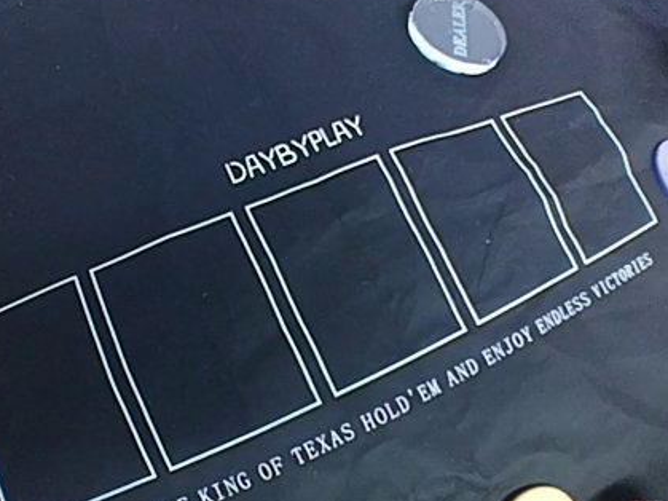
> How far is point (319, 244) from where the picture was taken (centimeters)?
24.8 cm
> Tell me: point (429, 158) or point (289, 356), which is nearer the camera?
point (289, 356)
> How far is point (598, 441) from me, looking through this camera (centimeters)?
24.2 cm
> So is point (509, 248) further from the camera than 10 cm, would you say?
yes
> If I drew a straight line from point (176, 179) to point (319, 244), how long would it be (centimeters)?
7.4 cm
